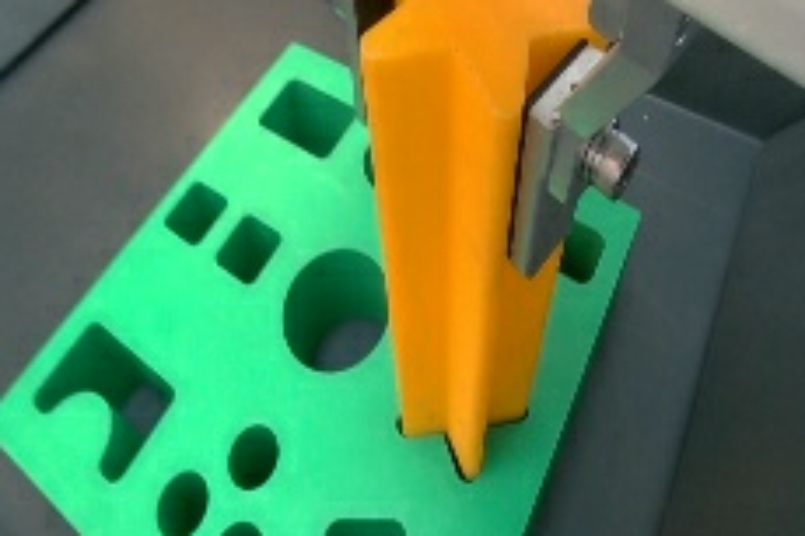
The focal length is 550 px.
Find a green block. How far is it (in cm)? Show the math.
Position in the image: (183, 418)
Edges: (91, 293), (531, 508)
Apparent size = √((531 - 91)² + (508 - 293)²) = 490 px
True size ≈ 23.2 cm
Depth = focal length · true size / apparent size = 550 · 23.2 / 490 = 26.0 cm
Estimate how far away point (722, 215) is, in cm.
34.0
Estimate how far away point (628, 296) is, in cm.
31.9
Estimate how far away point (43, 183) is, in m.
0.39
